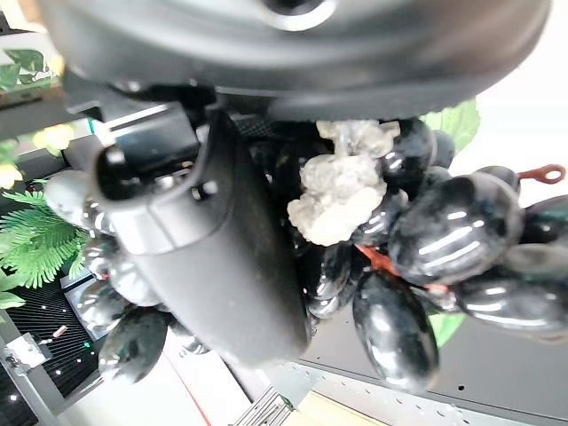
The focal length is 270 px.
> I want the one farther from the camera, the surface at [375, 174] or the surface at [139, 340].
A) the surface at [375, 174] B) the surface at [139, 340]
B
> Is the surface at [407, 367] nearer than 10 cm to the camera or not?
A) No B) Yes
B
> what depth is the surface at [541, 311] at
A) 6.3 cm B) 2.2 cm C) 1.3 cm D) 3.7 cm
A
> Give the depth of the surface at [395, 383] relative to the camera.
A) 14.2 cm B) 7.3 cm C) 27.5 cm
B
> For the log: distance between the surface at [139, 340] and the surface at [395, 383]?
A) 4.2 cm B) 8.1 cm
B
